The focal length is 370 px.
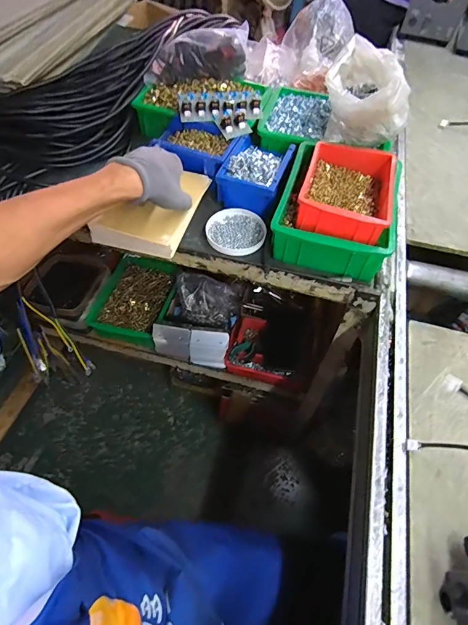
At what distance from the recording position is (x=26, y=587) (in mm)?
261

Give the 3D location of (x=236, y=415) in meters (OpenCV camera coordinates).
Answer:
(0.006, 0.280, 1.005)

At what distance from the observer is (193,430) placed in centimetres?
117.5

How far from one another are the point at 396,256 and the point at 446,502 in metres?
0.372

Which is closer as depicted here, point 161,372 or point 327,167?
point 327,167

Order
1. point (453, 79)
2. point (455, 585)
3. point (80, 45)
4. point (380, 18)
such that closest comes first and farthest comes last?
point (455, 585), point (80, 45), point (453, 79), point (380, 18)

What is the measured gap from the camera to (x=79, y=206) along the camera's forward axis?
0.410 m

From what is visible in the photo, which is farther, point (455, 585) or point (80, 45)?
point (80, 45)

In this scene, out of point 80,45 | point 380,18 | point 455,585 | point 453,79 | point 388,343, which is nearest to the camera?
point 455,585

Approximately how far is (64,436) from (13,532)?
992 millimetres

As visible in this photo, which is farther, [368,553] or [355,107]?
[355,107]

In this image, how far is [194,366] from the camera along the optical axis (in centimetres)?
92.9

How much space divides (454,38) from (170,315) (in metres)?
1.169

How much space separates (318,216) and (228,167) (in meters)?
0.181

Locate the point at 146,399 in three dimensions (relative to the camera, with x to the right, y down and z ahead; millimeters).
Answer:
(-292, 292, 1235)

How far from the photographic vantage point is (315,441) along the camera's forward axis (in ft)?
3.739

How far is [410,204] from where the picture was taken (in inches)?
27.54

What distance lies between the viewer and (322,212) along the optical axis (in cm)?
53.4

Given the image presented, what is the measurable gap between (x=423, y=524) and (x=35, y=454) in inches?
43.27

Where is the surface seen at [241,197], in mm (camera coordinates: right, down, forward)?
(13, -200, 641)

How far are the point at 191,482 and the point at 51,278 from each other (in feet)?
2.290

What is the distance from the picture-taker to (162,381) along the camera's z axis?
126.8 centimetres

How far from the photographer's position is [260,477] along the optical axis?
110.8 centimetres
